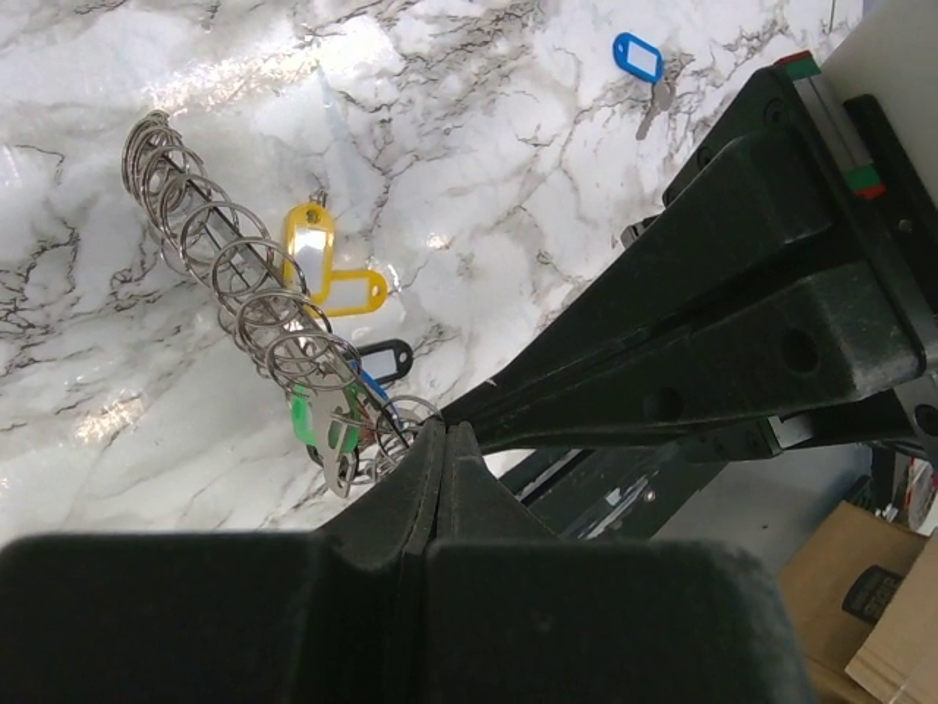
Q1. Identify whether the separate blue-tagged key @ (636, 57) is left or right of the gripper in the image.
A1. right

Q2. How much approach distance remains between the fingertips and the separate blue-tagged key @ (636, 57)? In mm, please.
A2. approx. 316 millimetres

